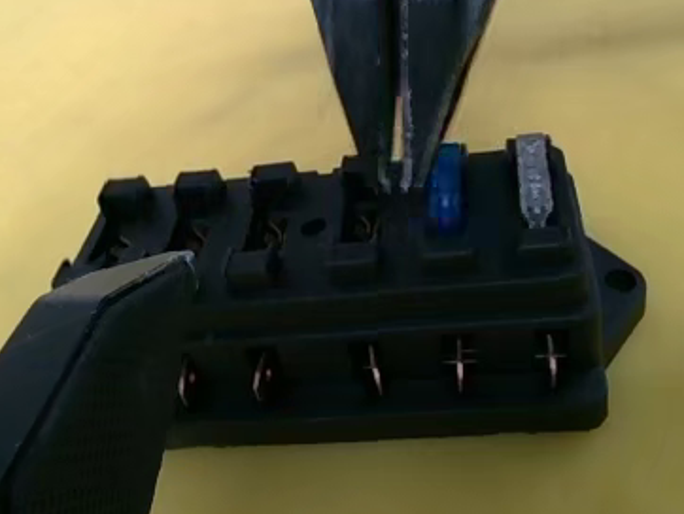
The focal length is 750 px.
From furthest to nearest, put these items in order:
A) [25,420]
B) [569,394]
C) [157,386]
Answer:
[569,394] > [157,386] > [25,420]

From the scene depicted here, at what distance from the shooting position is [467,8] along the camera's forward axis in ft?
0.336

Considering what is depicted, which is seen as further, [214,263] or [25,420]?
[214,263]

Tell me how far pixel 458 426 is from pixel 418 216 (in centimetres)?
3.5

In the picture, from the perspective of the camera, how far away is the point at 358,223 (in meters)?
0.129

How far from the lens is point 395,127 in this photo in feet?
0.374

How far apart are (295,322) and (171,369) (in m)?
0.029

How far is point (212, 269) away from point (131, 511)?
0.181 ft

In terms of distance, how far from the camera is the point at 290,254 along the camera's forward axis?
0.125 m

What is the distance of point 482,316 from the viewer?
0.113 meters

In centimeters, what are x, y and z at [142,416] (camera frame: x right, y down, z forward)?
(-2.2, 1.7, 8.3)

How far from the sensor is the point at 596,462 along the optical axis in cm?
11.5

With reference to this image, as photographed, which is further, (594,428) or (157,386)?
(594,428)

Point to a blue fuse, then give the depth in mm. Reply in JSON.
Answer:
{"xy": [443, 189], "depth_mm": 116}

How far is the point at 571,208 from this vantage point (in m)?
0.114

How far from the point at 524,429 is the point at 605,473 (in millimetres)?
14

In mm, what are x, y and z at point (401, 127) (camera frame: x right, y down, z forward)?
(9, -20, 113)

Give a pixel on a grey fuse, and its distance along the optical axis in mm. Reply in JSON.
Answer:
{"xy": [533, 174], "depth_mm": 115}

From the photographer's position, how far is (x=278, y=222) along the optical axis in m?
0.133
